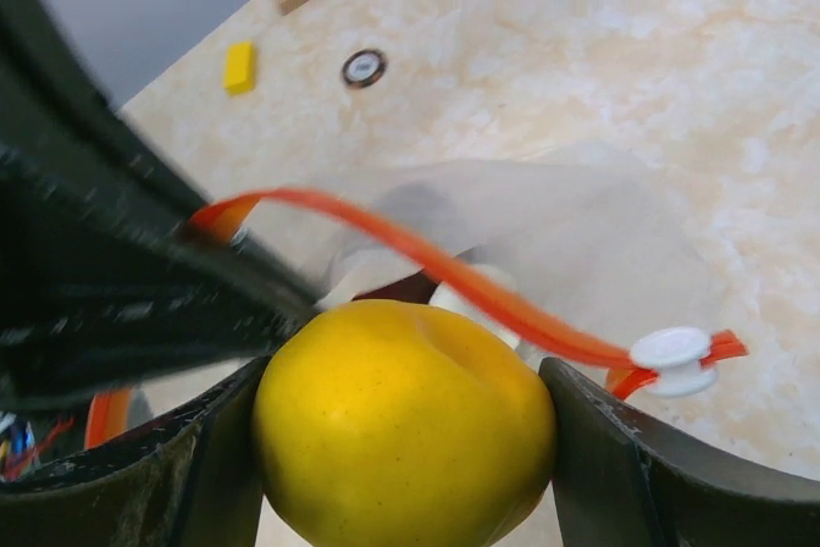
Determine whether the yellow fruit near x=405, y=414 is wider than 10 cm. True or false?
False.
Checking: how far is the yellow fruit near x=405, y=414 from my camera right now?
Roughly 10.1 cm from the viewpoint.
